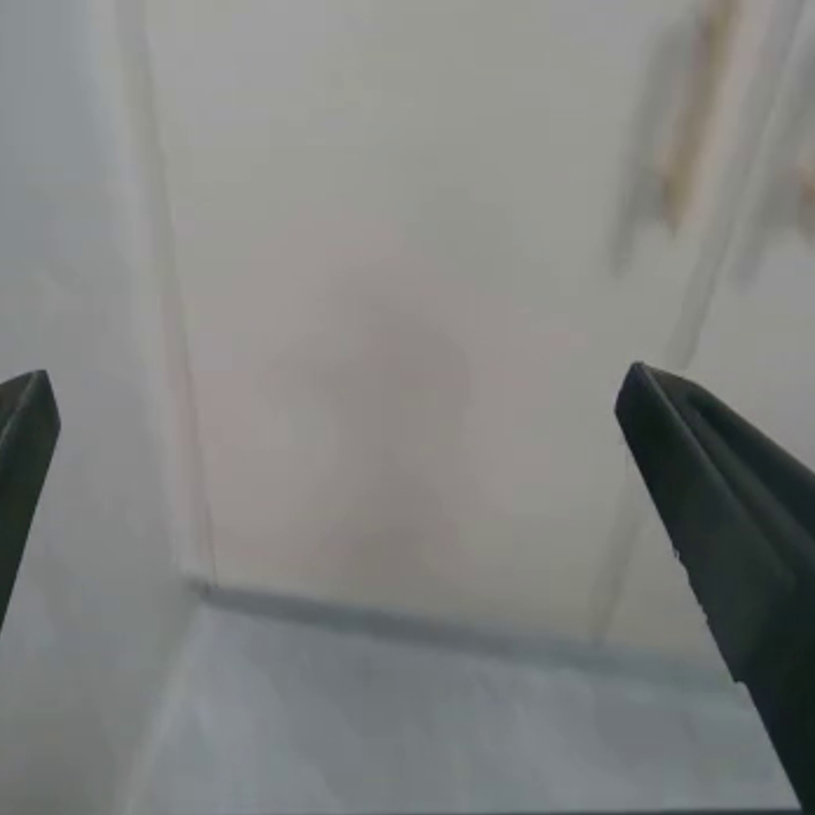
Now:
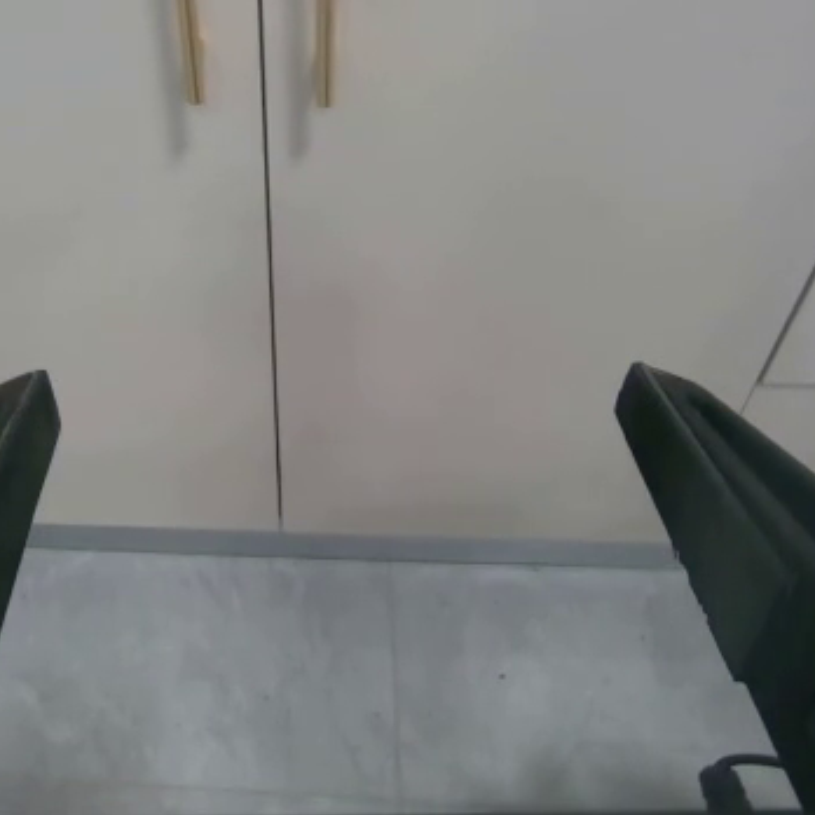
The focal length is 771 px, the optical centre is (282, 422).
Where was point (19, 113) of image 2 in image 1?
[470, 221]
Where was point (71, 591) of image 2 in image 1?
[349, 675]
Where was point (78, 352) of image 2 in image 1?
[441, 445]
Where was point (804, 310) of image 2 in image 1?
out of view
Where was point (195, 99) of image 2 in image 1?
[671, 220]
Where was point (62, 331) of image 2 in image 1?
[433, 423]
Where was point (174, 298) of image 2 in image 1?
[561, 402]
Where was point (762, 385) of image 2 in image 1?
out of view
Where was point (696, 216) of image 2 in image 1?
out of view
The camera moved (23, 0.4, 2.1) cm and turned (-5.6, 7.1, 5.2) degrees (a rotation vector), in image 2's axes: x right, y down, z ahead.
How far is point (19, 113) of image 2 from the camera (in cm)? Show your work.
Match in image 1: (470, 221)
Lens distortion: small
Corrected for the turn = (470, 221) rotated by (5.6, -7.1, -5.2) degrees = (353, 131)
Parallax in x = 353 - 19 = 334 px
Pixels from centre = 353 - 282 = 71 px
Depth = (focal length · move right - pixels from centre · move ahead) / parallax = (771 · 23 - 71 · 2.1) / 334 = (17733 - 149.1) / 334 = 17583.9 / 334 = 52.6 cm
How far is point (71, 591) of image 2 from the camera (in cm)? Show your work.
Match in image 1: (349, 675)
Lens distortion: small
Corrected for the turn = (349, 675) rotated by (5.6, -7.1, -5.2) degrees = (271, 590)
Parallax in x = 271 - 71 = 200 px
Pixels from centre = 271 - 282 = -11 px
Depth = (focal length · move right - pixels from centre · move ahead) / parallax = (771 · 23 - (-11) · 2.1) / 200 = (17733 - (-23.1)) / 200 = 17756.1 / 200 = 88.8 cm
